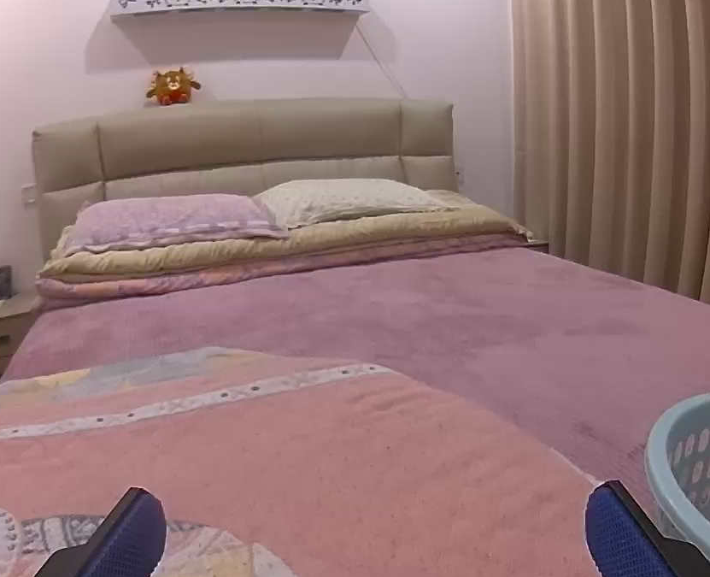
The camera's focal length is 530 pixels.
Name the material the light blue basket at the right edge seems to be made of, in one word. Plastic
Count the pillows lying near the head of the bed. There are two pillows.
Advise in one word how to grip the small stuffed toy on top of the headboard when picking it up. Gently
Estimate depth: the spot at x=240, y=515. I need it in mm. About 235 millimeters from the camera.
